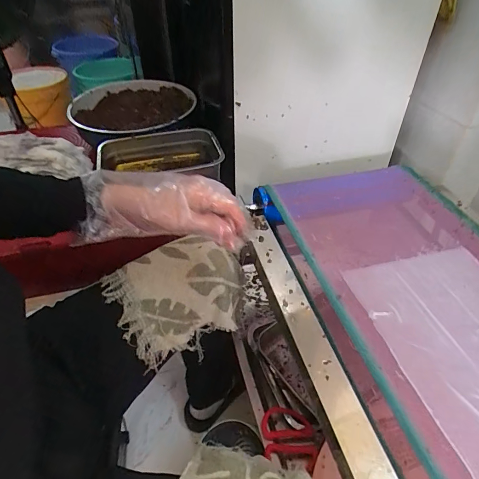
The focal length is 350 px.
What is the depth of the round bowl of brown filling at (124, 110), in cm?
75.5
